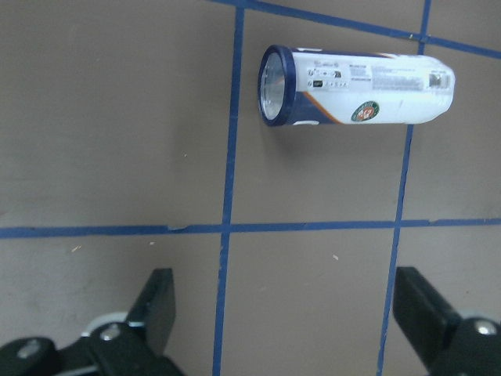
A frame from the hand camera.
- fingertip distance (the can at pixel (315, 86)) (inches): 9.0
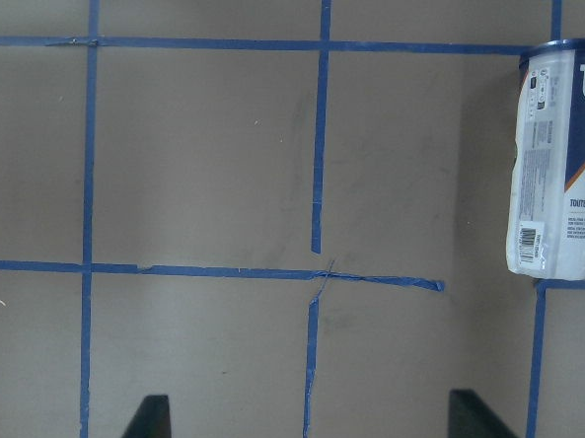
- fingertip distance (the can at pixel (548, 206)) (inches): 13.8
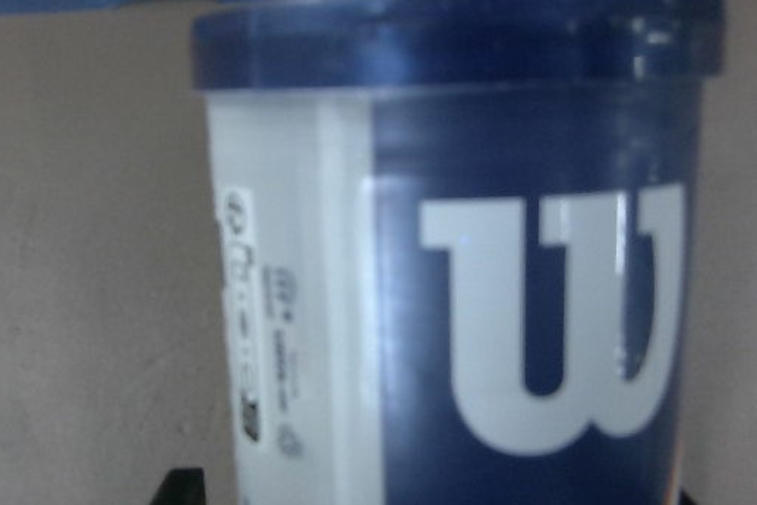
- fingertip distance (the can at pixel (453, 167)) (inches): 4.3
